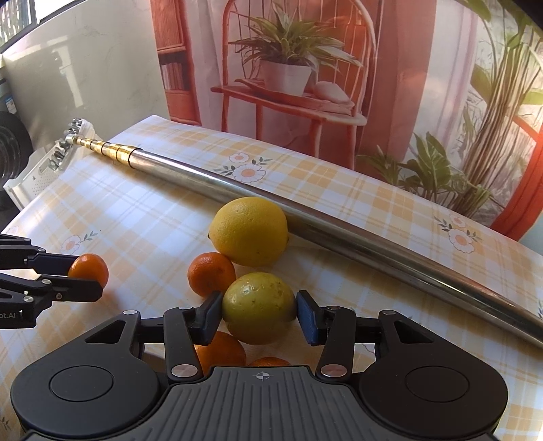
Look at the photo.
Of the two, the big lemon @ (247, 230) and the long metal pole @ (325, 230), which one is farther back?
the long metal pole

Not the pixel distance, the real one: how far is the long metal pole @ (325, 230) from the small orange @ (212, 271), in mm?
97mm

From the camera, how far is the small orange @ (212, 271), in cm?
17.6cm

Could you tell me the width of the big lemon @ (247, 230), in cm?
6.0cm

